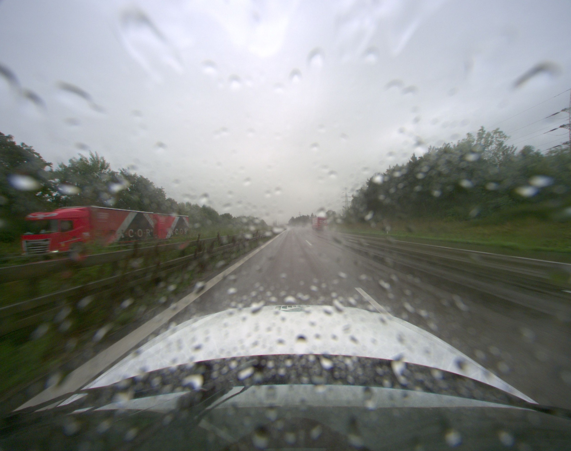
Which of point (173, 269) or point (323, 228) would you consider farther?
point (323, 228)

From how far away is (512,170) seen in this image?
19427 mm

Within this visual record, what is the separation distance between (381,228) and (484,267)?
3497cm

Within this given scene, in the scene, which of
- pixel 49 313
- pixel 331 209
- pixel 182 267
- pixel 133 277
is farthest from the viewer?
pixel 331 209

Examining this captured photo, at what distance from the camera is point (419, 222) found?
3090 cm

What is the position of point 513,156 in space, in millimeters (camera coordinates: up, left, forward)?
(6396, -21550, 20584)

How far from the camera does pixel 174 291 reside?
4902mm

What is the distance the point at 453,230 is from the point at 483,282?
69.8 feet

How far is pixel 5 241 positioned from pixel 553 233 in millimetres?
45331

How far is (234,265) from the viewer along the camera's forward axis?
8616 mm

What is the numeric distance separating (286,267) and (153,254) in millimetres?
4289

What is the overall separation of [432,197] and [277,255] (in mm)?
30037

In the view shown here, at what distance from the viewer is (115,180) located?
40.9 metres

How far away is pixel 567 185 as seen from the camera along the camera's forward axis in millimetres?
15511

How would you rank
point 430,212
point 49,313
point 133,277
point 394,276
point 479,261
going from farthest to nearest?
1. point 430,212
2. point 479,261
3. point 394,276
4. point 133,277
5. point 49,313

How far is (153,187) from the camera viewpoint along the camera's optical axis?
47.9 meters

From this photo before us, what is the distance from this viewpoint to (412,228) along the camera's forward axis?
3128 centimetres

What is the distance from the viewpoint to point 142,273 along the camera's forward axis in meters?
4.48

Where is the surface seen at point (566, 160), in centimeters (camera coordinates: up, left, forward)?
(460, -2033, 1568)

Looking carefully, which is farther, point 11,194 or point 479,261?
point 11,194

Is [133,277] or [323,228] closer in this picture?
[133,277]

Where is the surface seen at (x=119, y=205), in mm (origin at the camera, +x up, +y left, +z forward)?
(3374, 30686, 38527)

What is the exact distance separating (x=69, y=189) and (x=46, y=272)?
4093cm
